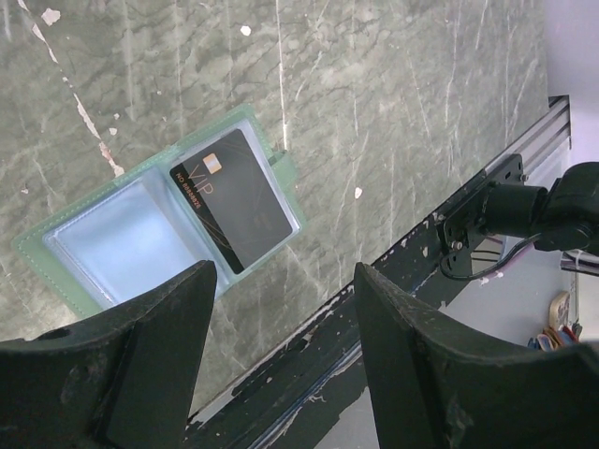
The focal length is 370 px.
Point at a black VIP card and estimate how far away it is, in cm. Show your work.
Position in the image: (221, 181)
Edge pixels: (203, 150), (269, 250)
Size in pixels = √((269 - 203)² + (250 - 150)²) = 120 px
Actual size ≈ 8.4 cm
Depth = focal length · actual size / size in pixels = 370 · 8.4 / 120 = 25.9 cm
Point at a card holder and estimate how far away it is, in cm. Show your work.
Position in the image: (212, 198)
Edge pixels: (64, 298), (292, 163)
Size in pixels = √((292 - 64)² + (298 - 163)²) = 265 px
Actual size ≈ 16.7 cm
Depth = focal length · actual size / size in pixels = 370 · 16.7 / 265 = 23.3 cm
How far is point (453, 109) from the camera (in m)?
0.405
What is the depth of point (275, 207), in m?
0.263
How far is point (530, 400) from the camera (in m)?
0.036
